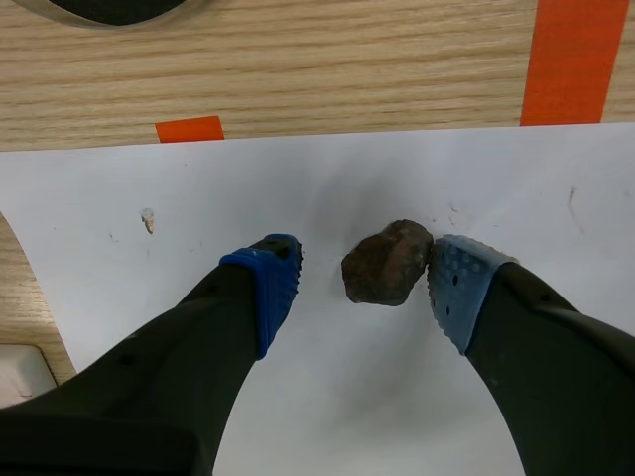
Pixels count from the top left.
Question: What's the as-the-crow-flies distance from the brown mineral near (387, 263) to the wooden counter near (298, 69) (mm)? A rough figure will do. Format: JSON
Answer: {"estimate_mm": 61}

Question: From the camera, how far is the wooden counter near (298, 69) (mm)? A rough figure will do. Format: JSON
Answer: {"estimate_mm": 107}

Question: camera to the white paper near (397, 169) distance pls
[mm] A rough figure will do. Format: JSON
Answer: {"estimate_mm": 117}

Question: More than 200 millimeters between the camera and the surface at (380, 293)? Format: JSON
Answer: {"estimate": false}

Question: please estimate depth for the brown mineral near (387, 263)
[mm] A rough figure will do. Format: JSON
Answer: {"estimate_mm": 118}

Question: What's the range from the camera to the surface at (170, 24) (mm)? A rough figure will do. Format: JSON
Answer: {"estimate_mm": 106}

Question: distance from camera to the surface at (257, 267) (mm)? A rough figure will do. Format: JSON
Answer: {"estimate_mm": 108}

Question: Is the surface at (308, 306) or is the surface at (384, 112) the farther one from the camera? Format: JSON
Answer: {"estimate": "surface at (308, 306)"}

